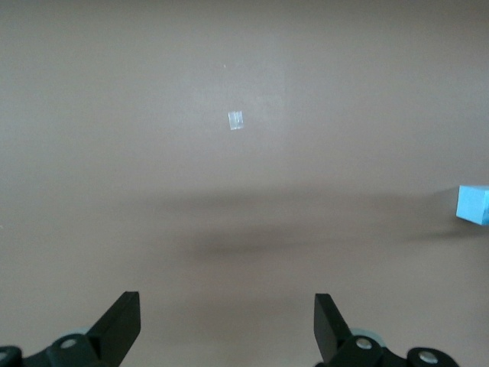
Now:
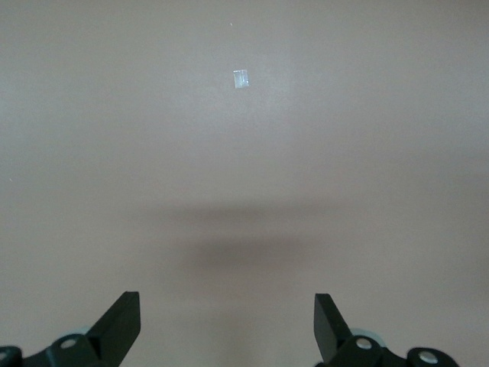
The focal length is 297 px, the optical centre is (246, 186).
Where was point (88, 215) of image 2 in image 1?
[84, 258]
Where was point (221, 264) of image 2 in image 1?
[220, 301]
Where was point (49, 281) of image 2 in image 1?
[45, 324]
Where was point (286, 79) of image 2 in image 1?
[280, 119]
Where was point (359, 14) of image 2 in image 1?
[352, 54]
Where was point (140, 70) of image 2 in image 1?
[134, 113]
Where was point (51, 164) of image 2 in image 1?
[45, 207]
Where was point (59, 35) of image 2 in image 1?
[51, 80]
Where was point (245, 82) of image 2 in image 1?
[240, 123]
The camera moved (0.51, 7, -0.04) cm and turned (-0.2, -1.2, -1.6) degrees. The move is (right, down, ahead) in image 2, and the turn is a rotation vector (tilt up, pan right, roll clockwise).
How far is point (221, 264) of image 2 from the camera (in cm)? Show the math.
Same point in image 1: (220, 301)
Lens distortion: small
Without the rotation = (220, 301) rotated by (0.2, 1.2, 1.6) degrees = (223, 299)
Parallax in y = 299 - 264 = 35 px
Pixels from centre = 299 - 186 = 113 px
Depth = (focal length * move down - pixels from centre * move ahead) / parallax = (297 * 7 - 113 * (-0.04)) / 35 = (2079 - (-4.52)) / 35 = 2083.52 / 35 = 59.5 cm
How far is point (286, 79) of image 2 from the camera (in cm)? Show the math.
Same point in image 1: (280, 119)
Lens distortion: small
Without the rotation = (280, 119) rotated by (0.2, 1.2, 1.6) degrees = (288, 119)
Parallax in y = 119 - 79 = 40 px
Pixels from centre = 119 - 186 = -67 px
Depth = (focal length * move down - pixels from centre * move ahead) / parallax = (297 * 7 - (-67) * (-0.04)) / 40 = (2079 - 2.68) / 40 = 2076.32 / 40 = 51.9 cm
